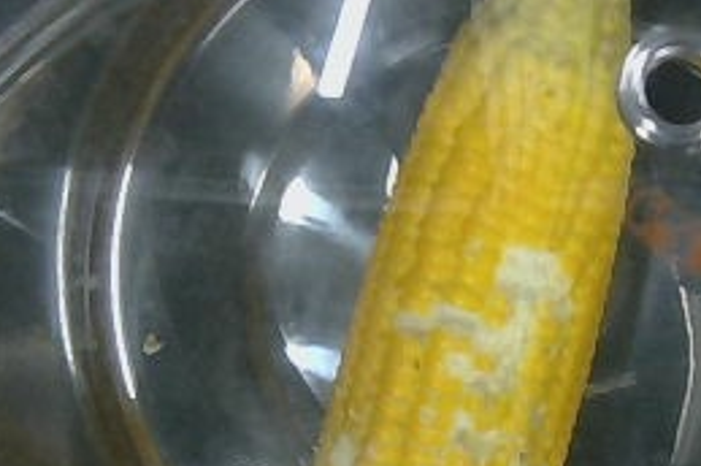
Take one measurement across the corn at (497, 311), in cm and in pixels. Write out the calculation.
True span ≈ 4.4 cm
Endpoints: (368, 275), (594, 339)
Span in pixels = √((594 - 368)² + (339 - 275)²) = 235 px
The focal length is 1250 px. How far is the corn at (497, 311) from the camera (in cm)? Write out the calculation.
Depth = focal length · true span / span in pixels = 1250 · 4.4 / 235 = 23.4 cm
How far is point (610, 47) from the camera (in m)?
0.217
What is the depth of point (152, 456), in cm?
24.8
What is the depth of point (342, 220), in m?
0.240
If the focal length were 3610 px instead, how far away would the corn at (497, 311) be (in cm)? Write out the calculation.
Depth = focal length · true span / span in pixels = 3610 · 4.4 / 235 = 67.6 cm
